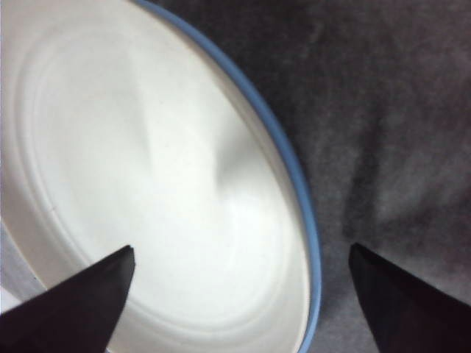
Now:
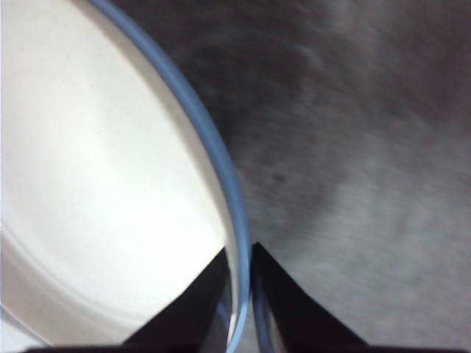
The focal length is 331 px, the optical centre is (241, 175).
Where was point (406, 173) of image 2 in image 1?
[436, 133]
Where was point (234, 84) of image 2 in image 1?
[225, 29]
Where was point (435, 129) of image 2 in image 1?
out of view
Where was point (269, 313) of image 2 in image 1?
on the gripper
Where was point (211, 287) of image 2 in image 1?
on the gripper
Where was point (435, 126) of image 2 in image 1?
out of view
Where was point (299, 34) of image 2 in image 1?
out of view
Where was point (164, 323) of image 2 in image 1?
on the gripper
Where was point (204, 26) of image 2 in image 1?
out of view
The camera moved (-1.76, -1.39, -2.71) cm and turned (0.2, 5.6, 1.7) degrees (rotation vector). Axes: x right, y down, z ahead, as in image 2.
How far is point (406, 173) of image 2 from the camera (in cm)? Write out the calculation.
Same point in image 1: (436, 133)
Lens distortion: small
Without the rotation = (436, 133) rotated by (-0.2, -5.6, -1.7) degrees = (393, 131)
Disparity in y = 131 - 173 = -42 px
Pixels from centre = 131 - 175 = -44 px
Depth = (focal length × move down - pixels from centre × move ahead) / disparity = (331 × (-1.39) - (-44) × (-2.71)) / (-42) = (-460.09 - 119.24) / (-42) = -579.33 / (-42) = 13.8 cm
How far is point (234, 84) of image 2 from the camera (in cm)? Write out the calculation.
Same point in image 1: (225, 29)
Lens distortion: small
Without the rotation = (225, 29) rotated by (-0.2, -5.6, -1.7) degrees = (188, 30)
Disparity in y = 30 - 84 = -54 px
Pixels from centre = 30 - 175 = -145 px
Depth = (focal length × move down - pixels from centre × move ahead) / disparity = (331 × (-1.39) - (-145) × (-2.71)) / (-54) = (-460.09 - 392.95) / (-54) = -853.04 / (-54) = 15.8 cm
